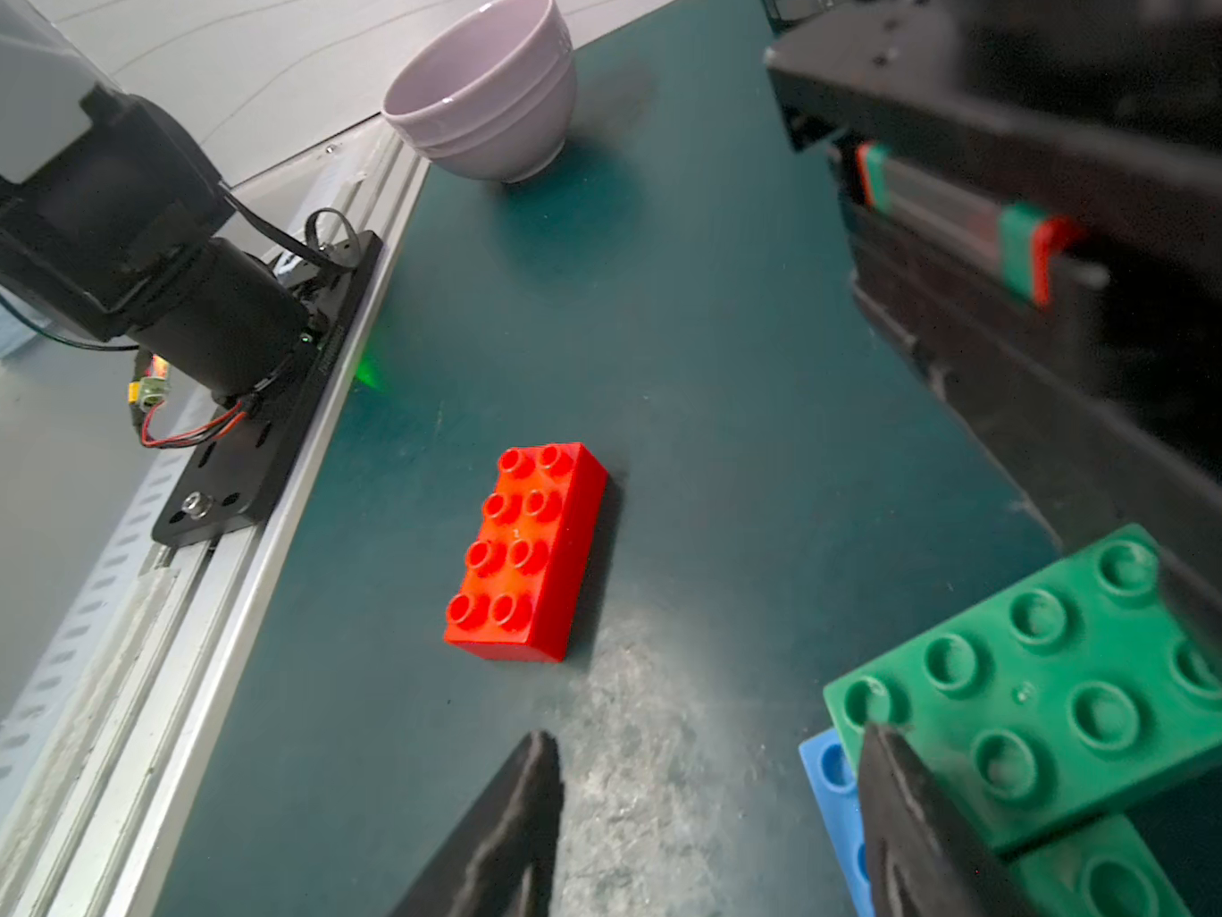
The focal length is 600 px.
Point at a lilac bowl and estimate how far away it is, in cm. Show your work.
Position in the image: (487, 86)
Opposite edges: (423, 157), (571, 36)
Apparent size = √((571 - 423)² + (157 - 36)²) = 191 px
Physical size ≈ 10.6 cm
Distance = focal length × physical size / apparent size = 600 × 10.6 / 191 = 33.3 cm
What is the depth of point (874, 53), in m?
0.07
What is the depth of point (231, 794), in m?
0.21
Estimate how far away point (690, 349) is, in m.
0.24
